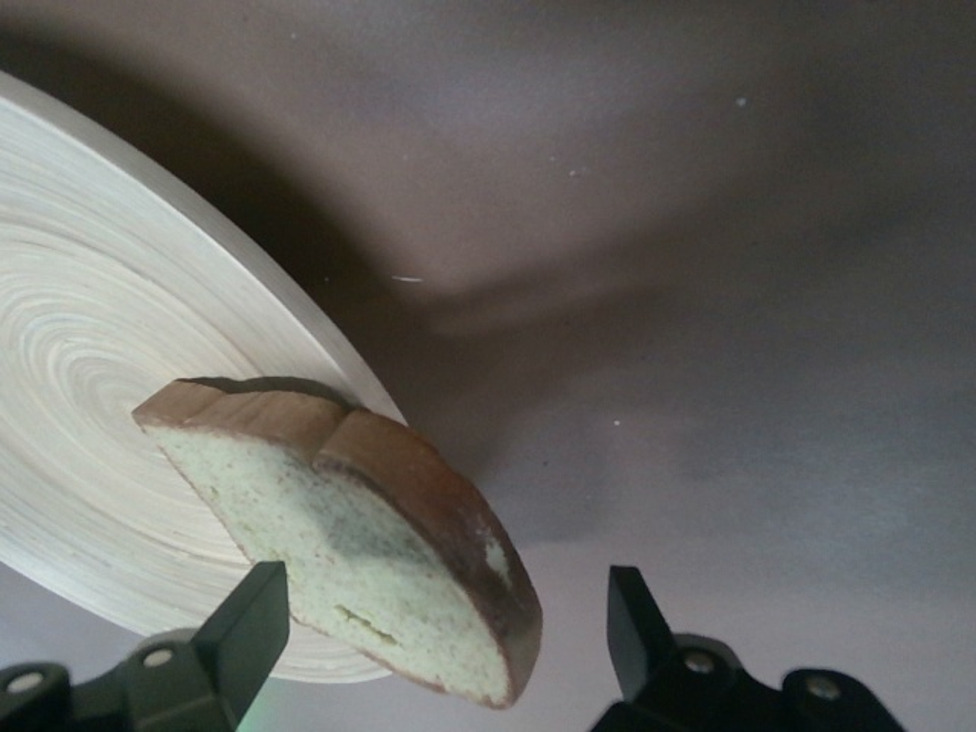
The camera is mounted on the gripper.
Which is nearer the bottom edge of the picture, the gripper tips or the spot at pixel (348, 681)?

the spot at pixel (348, 681)

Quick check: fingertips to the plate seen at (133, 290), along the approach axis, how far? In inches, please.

1.5 inches

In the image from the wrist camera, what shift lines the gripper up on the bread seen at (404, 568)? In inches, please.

left by 0.5 inches and up by 0.4 inches

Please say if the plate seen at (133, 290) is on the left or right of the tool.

left

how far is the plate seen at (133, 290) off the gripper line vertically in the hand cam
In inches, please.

up by 3.2 inches

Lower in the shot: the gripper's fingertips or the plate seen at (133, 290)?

the gripper's fingertips

